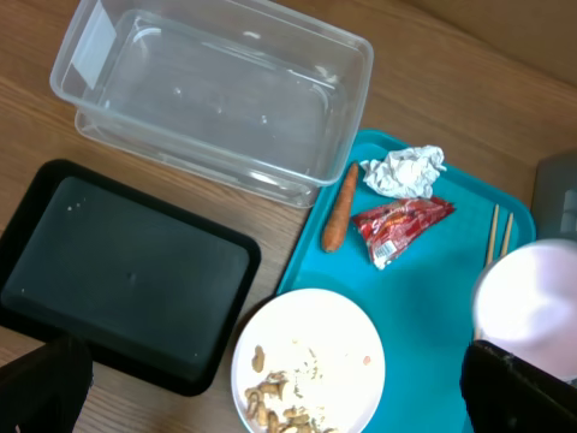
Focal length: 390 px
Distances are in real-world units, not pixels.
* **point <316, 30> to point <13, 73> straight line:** 0.380 m
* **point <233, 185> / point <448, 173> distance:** 0.299 m
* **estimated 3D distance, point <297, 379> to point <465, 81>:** 0.491 m
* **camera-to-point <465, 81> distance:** 0.595 m
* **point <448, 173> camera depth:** 0.550 m
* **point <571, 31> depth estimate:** 0.545 m
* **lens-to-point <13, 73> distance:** 0.478 m
